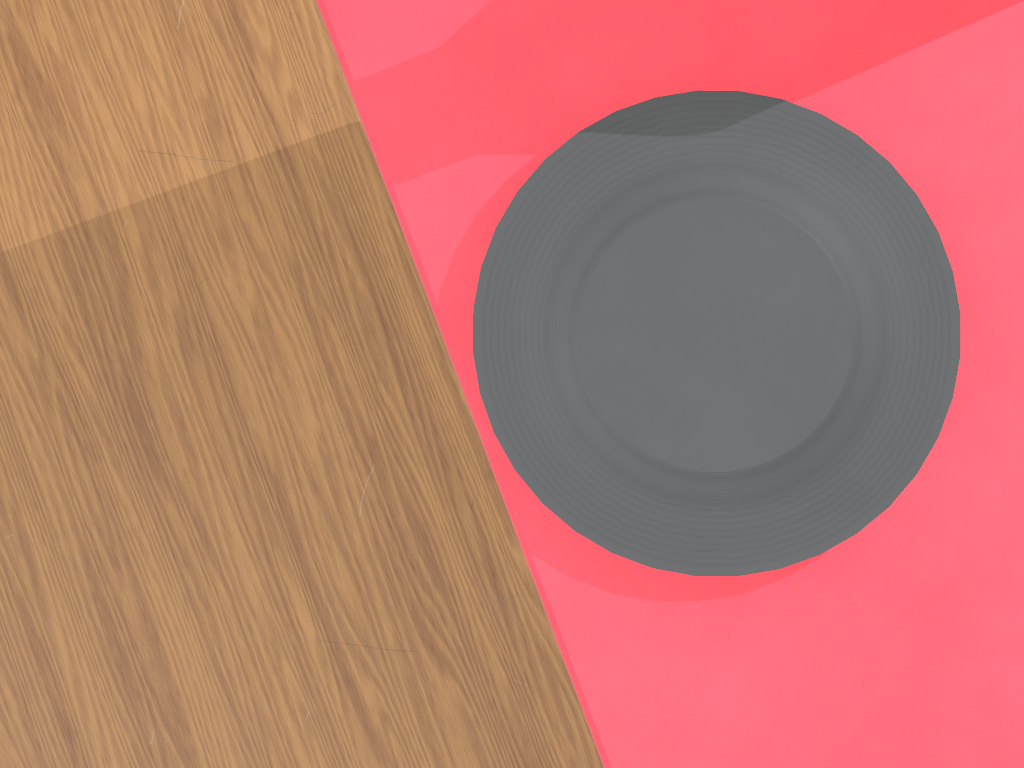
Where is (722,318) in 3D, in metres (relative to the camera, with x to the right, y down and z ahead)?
(0.079, -0.025, 1.569)

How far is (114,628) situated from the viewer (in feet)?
7.821

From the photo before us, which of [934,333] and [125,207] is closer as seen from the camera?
[934,333]

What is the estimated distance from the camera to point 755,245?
1.571 meters

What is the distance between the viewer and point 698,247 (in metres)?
1.571

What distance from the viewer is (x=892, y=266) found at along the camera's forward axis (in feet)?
5.130

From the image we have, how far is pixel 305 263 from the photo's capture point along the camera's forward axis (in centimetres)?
240.3

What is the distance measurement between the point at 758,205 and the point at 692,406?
80mm

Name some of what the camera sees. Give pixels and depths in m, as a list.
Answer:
- plate (716,333): 1.568 m

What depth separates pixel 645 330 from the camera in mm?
1568

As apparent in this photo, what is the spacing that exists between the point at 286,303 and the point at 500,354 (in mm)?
853

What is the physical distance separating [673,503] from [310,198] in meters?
0.881

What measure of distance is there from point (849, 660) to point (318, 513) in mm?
862

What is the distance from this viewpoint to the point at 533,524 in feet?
5.137

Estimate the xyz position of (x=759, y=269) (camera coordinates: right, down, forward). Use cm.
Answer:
(9.3, -4.3, 157.0)

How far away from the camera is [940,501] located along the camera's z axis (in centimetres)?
156.7
